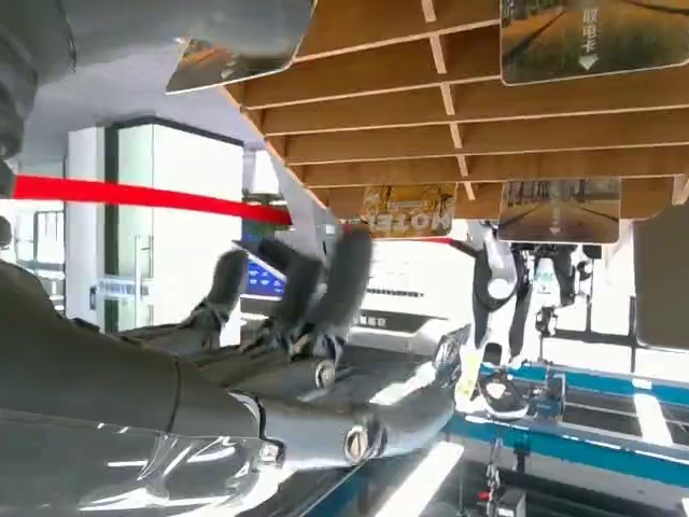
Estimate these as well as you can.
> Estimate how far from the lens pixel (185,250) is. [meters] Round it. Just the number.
3.57
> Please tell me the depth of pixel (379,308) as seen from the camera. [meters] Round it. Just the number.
8.48
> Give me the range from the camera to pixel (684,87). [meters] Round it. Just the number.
0.19
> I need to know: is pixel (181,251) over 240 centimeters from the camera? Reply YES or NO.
YES.
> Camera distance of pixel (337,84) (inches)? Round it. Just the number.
9
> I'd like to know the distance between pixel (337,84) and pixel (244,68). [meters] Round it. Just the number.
0.06
